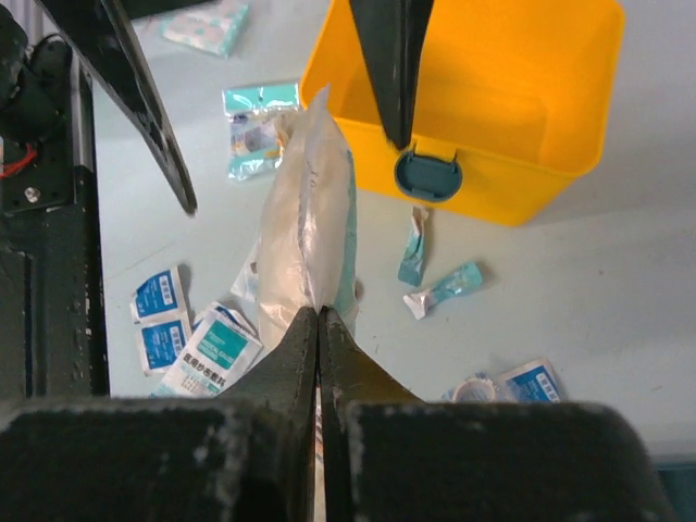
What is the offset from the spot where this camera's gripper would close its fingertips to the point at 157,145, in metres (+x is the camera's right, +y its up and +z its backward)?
(-0.054, 0.056, -0.003)

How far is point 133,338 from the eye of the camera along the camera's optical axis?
16.48 inches

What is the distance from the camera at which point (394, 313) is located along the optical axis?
422 millimetres

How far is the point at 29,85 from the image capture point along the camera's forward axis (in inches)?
16.65

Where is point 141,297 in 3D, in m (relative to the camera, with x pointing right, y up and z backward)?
(-0.190, -0.034, -0.419)

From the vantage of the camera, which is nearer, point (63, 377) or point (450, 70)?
point (63, 377)

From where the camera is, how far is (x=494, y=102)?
0.48 metres

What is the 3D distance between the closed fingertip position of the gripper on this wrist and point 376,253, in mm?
291

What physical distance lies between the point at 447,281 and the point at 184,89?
33.7 centimetres

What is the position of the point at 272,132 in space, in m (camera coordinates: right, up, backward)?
(-0.073, 0.124, -0.446)

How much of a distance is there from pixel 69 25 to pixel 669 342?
47.4 centimetres

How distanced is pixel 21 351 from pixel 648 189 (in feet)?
1.98

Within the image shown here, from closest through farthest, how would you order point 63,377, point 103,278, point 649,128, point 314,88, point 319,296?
point 319,296
point 314,88
point 63,377
point 103,278
point 649,128

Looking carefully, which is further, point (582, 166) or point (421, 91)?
point (421, 91)

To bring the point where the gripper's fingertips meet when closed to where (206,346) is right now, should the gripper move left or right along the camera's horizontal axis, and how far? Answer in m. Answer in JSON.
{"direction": "left", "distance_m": 0.118}

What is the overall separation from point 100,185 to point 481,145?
1.258 ft

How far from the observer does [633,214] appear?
0.44m

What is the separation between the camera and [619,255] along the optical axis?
0.43 meters

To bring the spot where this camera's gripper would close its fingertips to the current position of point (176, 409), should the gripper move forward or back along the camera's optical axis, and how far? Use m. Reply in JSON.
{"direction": "back", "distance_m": 0.115}

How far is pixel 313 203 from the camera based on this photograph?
0.15m

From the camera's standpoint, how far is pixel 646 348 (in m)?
0.41

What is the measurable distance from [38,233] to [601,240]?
538 mm

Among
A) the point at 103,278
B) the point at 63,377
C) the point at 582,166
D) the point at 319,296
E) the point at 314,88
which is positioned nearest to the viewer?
the point at 319,296

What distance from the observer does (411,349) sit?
414 millimetres

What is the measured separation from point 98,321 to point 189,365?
0.10 m

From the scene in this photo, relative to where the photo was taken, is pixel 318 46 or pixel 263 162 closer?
pixel 318 46

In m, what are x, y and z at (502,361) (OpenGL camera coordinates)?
(0.132, -0.087, -0.410)
